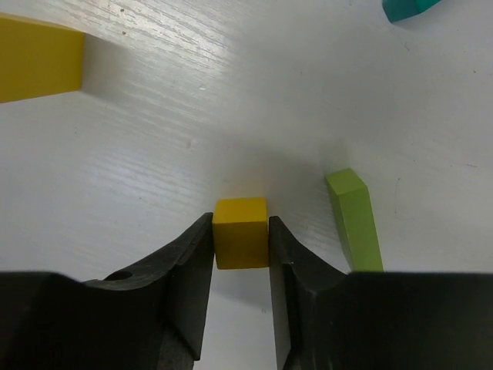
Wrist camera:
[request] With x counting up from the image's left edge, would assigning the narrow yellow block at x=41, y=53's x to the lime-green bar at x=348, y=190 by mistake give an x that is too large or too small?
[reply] too small
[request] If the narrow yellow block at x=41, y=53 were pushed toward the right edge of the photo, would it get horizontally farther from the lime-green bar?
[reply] no
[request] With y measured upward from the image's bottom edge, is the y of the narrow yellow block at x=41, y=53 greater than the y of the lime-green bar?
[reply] yes
